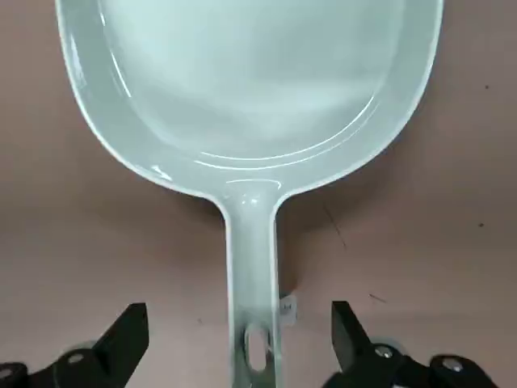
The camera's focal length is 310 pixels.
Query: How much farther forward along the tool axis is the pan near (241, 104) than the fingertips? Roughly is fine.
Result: 3 inches from the fingertips.
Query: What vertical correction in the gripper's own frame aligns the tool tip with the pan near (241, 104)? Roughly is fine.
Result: Shift 4 inches up.
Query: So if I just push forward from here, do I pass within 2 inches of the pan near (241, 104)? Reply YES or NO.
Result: NO
